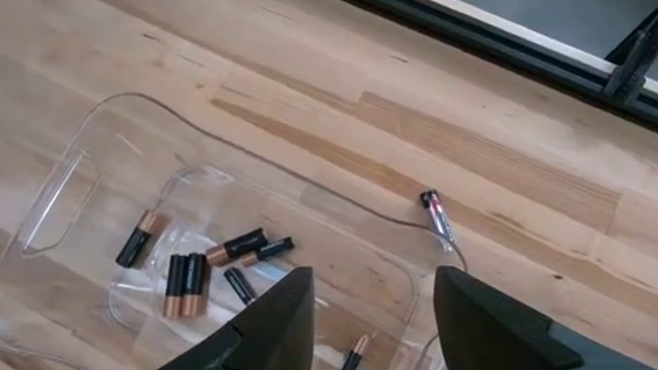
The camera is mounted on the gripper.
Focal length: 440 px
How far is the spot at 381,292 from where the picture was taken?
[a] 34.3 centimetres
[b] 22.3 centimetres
[a] 34.3 centimetres
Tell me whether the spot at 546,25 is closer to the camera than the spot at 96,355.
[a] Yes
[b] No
[b] No
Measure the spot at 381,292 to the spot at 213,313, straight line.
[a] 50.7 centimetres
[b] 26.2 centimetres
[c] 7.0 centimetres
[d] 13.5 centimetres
[d] 13.5 centimetres
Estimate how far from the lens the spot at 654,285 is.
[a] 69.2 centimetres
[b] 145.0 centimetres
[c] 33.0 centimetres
[c] 33.0 centimetres
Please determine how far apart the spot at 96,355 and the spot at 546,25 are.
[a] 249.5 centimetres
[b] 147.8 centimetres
[b] 147.8 centimetres
